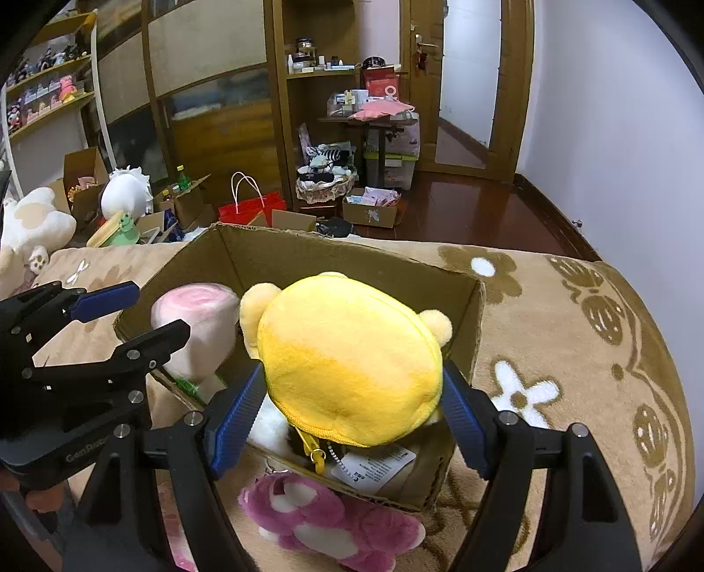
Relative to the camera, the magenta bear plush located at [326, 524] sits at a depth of 12 cm.
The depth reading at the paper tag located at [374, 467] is 16 cm.
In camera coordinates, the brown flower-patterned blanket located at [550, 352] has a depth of 23 cm.
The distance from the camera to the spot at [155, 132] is 106 cm.
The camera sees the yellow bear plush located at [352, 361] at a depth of 10 cm.
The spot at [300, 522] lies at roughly 12 cm from the camera.
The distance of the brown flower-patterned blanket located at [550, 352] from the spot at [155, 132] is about 187 cm.
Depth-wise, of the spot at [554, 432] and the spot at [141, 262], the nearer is the spot at [554, 432].
